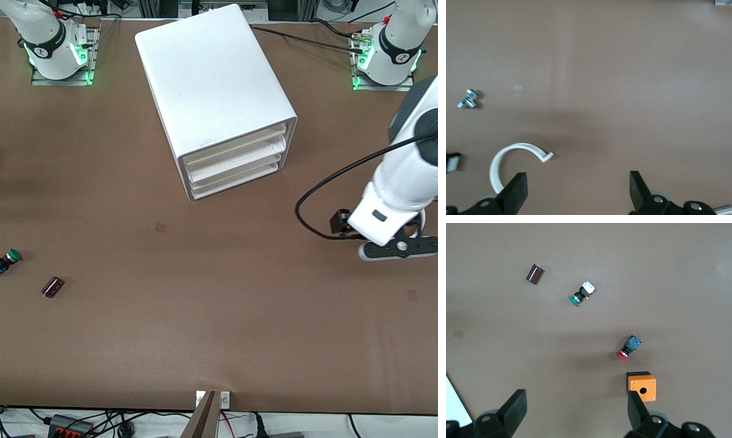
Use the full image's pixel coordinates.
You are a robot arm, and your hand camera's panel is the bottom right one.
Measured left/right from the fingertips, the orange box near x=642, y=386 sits 17.1 cm to the right.
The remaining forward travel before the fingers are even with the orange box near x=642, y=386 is 33.7 cm.
